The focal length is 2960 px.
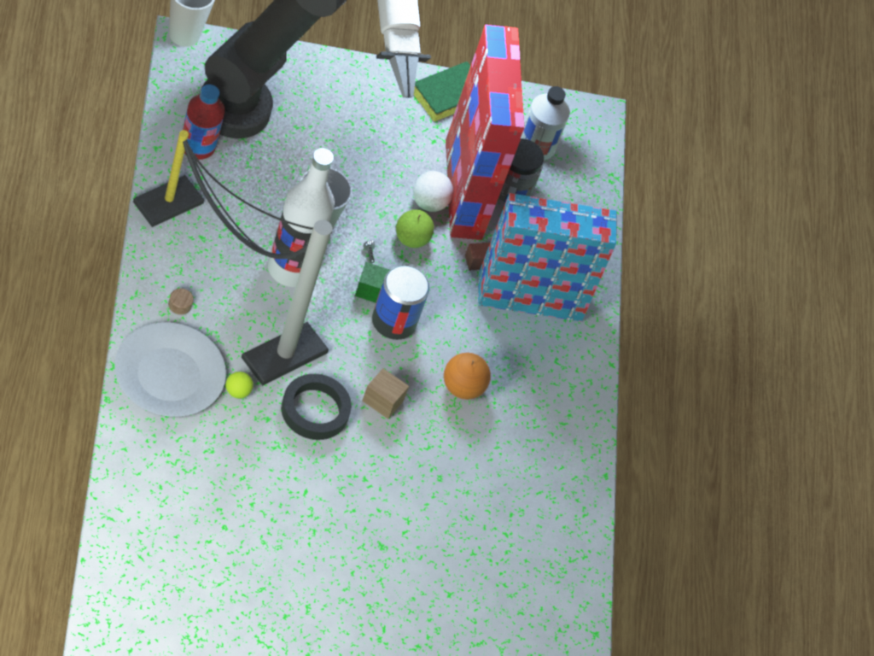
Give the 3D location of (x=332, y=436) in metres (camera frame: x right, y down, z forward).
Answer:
(-0.163, 0.169, 4.624)

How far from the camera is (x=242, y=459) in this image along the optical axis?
15.000 ft

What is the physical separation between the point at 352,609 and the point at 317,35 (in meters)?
1.79

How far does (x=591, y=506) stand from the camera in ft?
15.28

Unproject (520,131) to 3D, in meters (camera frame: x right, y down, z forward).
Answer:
(0.131, -0.309, 4.662)

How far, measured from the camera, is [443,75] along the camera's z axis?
504.8 centimetres

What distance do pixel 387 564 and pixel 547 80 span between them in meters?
1.74

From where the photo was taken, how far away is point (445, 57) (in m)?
5.98

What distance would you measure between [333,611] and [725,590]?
1174 millimetres

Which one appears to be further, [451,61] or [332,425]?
[451,61]

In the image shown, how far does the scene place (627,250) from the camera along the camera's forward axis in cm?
579.9

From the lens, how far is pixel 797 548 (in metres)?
5.49

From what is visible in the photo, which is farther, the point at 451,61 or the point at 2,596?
the point at 451,61

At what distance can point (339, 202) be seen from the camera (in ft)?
15.86

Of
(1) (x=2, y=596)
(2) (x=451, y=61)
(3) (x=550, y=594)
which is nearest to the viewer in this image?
(3) (x=550, y=594)

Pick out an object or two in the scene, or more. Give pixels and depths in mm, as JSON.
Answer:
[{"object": "can", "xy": [400, 302], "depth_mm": 4667}]

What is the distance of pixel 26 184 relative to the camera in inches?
219.99

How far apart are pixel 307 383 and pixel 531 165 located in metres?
0.56
